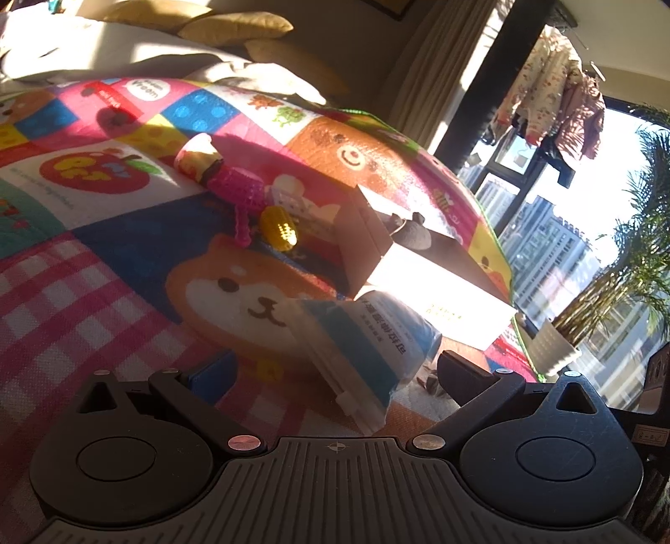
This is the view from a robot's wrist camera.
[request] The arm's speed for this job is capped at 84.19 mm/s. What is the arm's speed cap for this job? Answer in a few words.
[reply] 84.19 mm/s
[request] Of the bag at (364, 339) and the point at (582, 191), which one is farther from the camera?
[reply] the point at (582, 191)
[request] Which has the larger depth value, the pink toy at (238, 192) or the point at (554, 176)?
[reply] the point at (554, 176)
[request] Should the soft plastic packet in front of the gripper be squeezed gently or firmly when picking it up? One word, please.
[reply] Gently
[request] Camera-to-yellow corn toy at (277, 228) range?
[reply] 286 mm
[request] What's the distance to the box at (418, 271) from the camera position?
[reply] 282 mm
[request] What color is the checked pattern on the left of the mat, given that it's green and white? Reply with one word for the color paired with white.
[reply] Pink
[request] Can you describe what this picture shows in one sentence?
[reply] A gripper faces a colorful cartoon-patterned mat holding a plastic packet, an open box and some bright toys, with pillows behind and clothes hanging by a sunny window with tall buildings outside.
